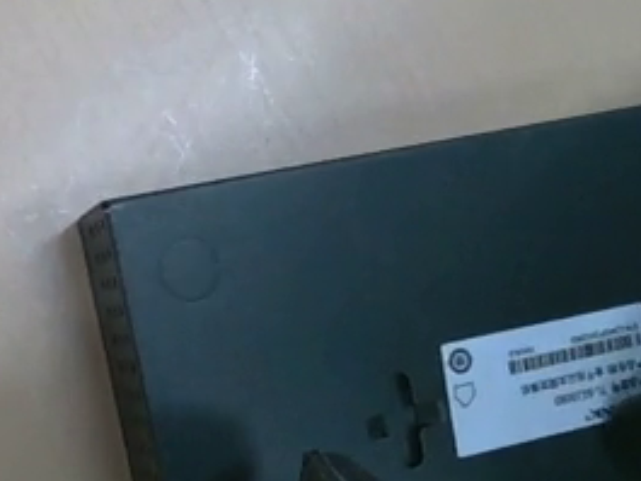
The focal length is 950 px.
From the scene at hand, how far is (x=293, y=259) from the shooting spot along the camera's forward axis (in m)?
0.167

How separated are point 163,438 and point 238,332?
0.073ft

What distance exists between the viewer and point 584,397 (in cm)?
18.8

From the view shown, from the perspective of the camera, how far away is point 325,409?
0.544ft

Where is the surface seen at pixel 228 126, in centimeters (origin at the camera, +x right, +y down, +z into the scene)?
(-1.9, -2.2, 19.3)

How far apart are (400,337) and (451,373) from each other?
1.2 centimetres

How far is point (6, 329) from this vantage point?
171 millimetres

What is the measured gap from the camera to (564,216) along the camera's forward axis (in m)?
0.189

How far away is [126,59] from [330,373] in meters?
0.073

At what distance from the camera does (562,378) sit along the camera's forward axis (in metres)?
0.186

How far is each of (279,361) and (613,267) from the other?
7.0cm

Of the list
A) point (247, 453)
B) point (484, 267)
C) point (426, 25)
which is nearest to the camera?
point (247, 453)

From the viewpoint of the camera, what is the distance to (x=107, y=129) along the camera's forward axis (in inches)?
7.18

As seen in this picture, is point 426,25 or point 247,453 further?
point 426,25

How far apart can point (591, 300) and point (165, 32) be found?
0.096 m

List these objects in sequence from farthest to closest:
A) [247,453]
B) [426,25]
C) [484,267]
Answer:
[426,25] → [484,267] → [247,453]

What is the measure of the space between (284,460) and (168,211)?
47 mm

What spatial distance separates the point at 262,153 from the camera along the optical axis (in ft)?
0.640

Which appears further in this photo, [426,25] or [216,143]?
[426,25]

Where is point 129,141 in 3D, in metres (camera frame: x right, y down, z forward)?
(-0.037, -0.019, 0.184)

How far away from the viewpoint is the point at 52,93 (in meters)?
0.179

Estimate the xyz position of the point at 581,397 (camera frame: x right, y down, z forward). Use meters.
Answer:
(0.049, 0.030, 0.187)

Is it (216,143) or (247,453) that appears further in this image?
(216,143)
